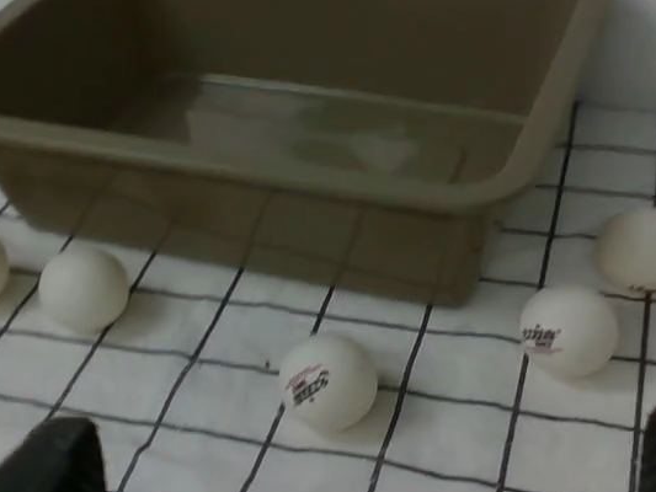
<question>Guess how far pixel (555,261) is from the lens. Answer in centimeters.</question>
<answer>53.0 centimeters</answer>
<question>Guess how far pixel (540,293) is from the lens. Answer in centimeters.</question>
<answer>46.4 centimeters</answer>
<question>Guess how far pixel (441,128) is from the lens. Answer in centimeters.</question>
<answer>62.2 centimeters</answer>
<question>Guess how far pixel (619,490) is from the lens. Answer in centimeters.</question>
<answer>42.4 centimeters</answer>
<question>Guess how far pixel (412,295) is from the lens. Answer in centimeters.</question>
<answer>49.9 centimeters</answer>
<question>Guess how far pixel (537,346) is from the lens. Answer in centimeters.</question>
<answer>45.6 centimeters</answer>
